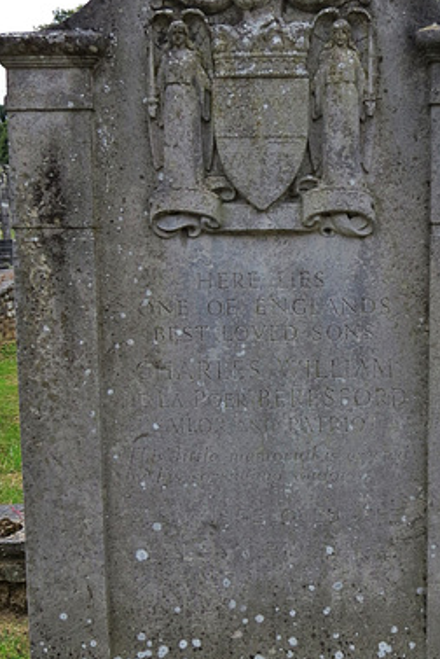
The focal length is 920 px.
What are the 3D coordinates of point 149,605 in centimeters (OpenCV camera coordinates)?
(-24, 93, 307)

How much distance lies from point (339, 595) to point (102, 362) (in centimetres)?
111

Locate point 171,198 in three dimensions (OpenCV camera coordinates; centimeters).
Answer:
(-15, -40, 288)

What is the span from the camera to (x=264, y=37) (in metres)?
2.86

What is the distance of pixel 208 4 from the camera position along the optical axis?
2.85m

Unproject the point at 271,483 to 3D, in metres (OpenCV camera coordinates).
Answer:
(0.17, 0.51, 3.03)

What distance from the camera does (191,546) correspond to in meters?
3.05

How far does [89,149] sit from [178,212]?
0.33 meters

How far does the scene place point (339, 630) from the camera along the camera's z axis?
3.05 meters

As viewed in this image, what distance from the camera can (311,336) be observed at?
2963mm

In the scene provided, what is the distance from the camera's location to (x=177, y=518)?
3048 mm

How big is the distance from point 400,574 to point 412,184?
4.17ft

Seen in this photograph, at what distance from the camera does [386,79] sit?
2864 mm

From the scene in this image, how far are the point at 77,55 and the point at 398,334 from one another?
1.30 m

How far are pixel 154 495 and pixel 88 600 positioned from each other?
1.35 ft

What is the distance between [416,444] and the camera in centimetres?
298

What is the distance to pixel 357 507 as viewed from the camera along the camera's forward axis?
301 centimetres

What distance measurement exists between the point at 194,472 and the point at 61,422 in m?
0.46
